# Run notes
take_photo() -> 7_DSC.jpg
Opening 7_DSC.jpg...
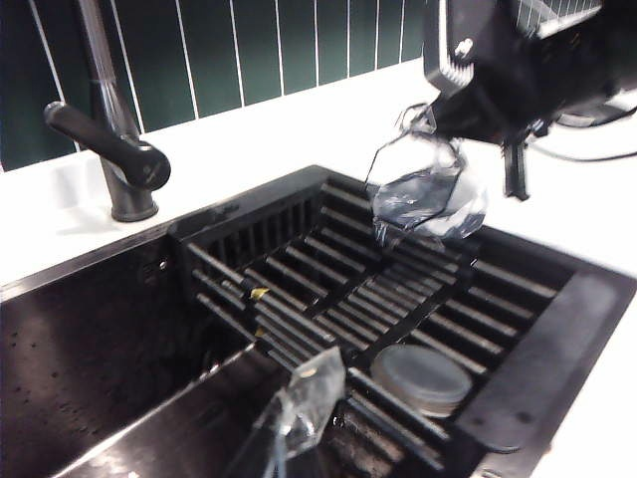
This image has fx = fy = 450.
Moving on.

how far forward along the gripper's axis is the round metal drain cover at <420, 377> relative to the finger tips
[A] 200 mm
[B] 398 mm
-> A
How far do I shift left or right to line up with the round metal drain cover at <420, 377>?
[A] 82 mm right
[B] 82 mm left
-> A
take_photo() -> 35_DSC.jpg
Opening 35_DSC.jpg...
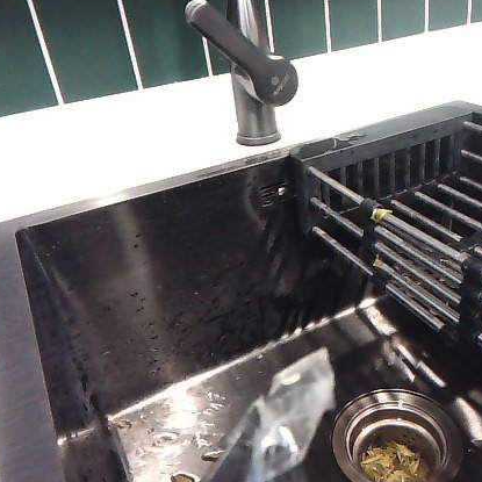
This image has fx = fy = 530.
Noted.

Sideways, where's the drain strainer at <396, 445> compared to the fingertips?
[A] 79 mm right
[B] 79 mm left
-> A
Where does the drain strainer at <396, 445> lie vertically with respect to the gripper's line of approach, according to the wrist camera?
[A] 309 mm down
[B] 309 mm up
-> A
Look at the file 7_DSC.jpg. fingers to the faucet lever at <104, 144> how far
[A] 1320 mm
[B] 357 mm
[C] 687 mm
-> B
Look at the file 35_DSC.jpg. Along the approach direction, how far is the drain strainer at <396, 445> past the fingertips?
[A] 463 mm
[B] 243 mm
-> B
